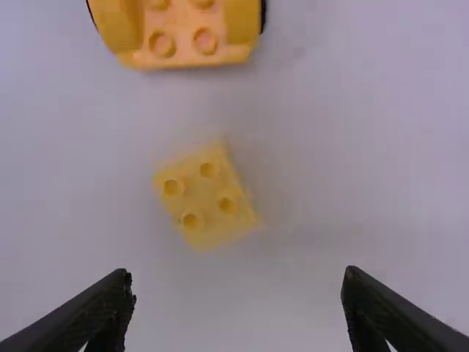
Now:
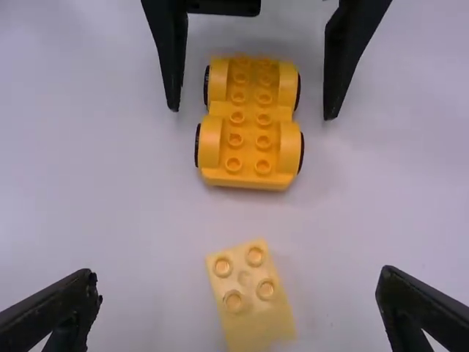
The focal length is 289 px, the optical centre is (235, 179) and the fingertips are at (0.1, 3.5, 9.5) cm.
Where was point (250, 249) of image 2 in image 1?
[201, 166]
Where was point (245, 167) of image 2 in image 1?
[179, 44]
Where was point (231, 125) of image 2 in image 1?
out of view
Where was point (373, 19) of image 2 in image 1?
out of view
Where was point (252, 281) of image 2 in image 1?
[209, 199]
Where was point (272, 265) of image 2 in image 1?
[230, 178]
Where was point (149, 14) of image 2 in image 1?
out of view
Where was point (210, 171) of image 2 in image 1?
[129, 56]
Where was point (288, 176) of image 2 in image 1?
[244, 47]
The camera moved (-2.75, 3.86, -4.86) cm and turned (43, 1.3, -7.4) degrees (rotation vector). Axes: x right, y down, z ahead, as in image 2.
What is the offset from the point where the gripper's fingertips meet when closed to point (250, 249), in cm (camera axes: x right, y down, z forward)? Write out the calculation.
Match in image 1: (201, 166)
Lens distortion: small
Without the rotation = (201, 166) rotated by (-43, -1.3, 7.4) degrees = (168, 417)
Parallax in y = 417 - 249 = 168 px
Pixels from centre = 417 - 179 = 238 px
Depth = (focal length * move down - pixels from centre * move ahead) / parallax = (289 * 3.86 - 238 * (-4.86)) / 168 = (1115.54 - (-1156.68)) / 168 = 2272.22 / 168 = 13.5 cm
Right of the camera = (x - centre x) * depth / focal length = (250 - 235) * 13.5 / 289 = 0.7 cm
Down from the camera = (y - centre y) * depth / focal length = (249 - 179) * 13.5 / 289 = 3.3 cm
From the fingertips = (right, down, depth) - fingertips = (0.7, 3.3, 13.5) - (0.1, 3.5, 9.5) = (0.6, -0.2, 4.0) cm
Is that point where the fingertips would close? no
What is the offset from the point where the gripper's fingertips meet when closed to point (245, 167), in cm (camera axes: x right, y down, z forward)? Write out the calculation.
Match in image 1: (179, 44)
Lens distortion: small
Without the rotation = (179, 44) rotated by (-43, -1.3, 7.4) degrees = (178, 266)
Parallax in y = 266 - 167 = 99 px
Pixels from centre = 266 - 179 = 87 px
Depth = (focal length * move down - pixels from centre * move ahead) / parallax = (289 * 3.86 - 87 * (-4.86)) / 99 = (1115.54 - (-422.82)) / 99 = 1538.36 / 99 = 15.5 cm
Right of the camera = (x - centre x) * depth / focal length = (245 - 235) * 15.5 / 289 = 0.5 cm
Down from the camera = (y - centre y) * depth / focal length = (167 - 179) * 15.5 / 289 = -0.6 cm
From the fingertips = (right, down, depth) - fingertips = (0.5, -0.6, 15.5) - (0.1, 3.5, 9.5) = (0.4, -4.1, 6.0) cm
Is that point where the fingertips would close? no
